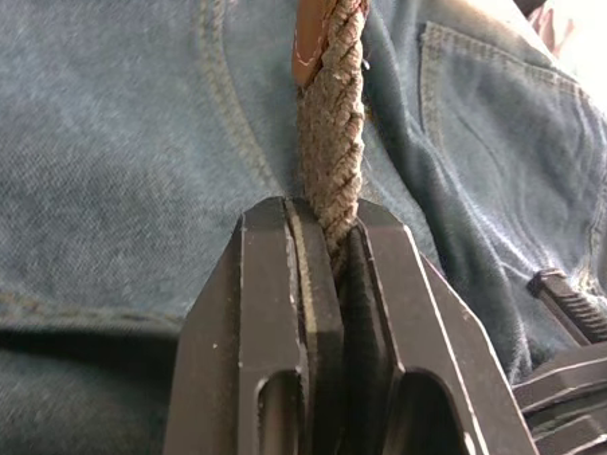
How distant is the shorts near (47, 91) from the belt near (331, 145) (inches)? A rough figure will do. Tell me briefly.
Answer: Somewhere around 4 inches.
Quick one: depth of the belt near (331, 145) (inches)? A rough figure will do. Tell me briefly.
Answer: 3 inches, roughly.
Where along the depth axis is the shorts near (47, 91), counting from the camera (inches)? A rough figure will do. Tell me briefly.
Answer: Approximately 6 inches.
